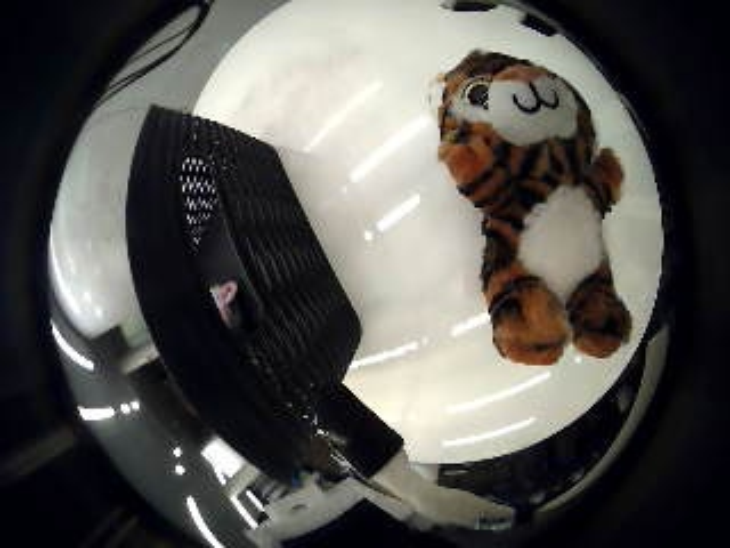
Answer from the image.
Operator: Need the camera-distance difference: pixel <297, 224> minus pixel <441, 195>. (Unit: metres) Tell me briefly.
Robot: Roughly 0.026m farther from the camera.
Operator: Depth reading at the white table at <377, 138>? (Unit: metres) Tell me briefly.
Robot: It's 0.111m away.
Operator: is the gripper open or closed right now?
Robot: can't tell from this view
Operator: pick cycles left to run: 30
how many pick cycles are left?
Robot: There are 30 pick cycles left to run.
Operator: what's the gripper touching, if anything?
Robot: looks like a black mesh basket
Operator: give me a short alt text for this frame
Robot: Wrist view of a striped plush and black basket
